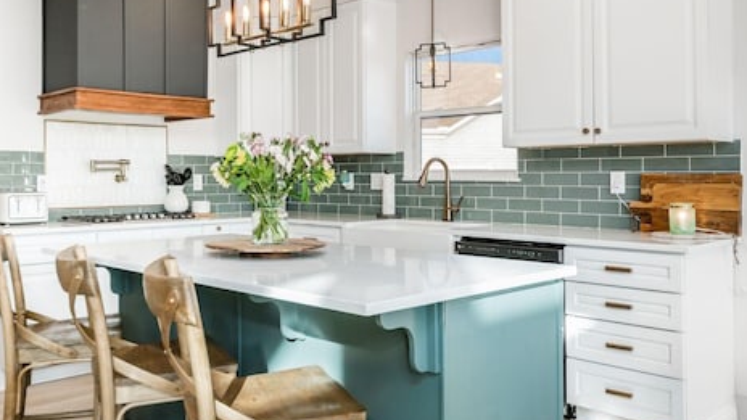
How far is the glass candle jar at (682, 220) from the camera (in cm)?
347.7
